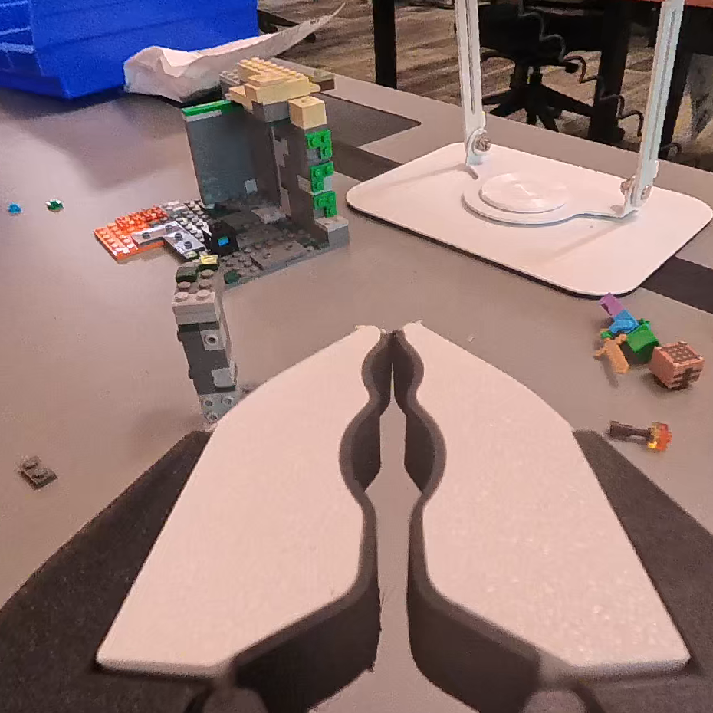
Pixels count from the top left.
Of point 172,181 and the small grey brick column at 206,346, which has the smaller depth? Answer: The small grey brick column at 206,346 is in front.
Check which of point 31,595 and the white stand at 534,218 is farther from the camera. Answer: The white stand at 534,218, it's more distant.
Do you think the white bag at 199,63 or the partly built model at 264,171 is closer to the camera? Answer: The partly built model is closer.
Estimate depth: point 284,438. In cm, please. Answer: It's 9.5 cm away.
